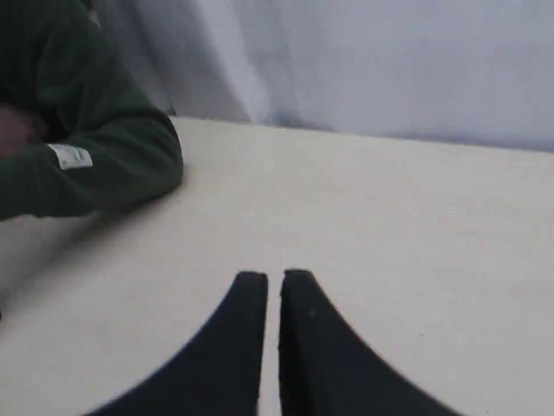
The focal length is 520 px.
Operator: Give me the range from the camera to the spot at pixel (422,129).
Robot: 29.5 inches
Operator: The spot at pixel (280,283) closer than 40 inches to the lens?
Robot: yes
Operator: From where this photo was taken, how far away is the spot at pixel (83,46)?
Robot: 26.3 inches
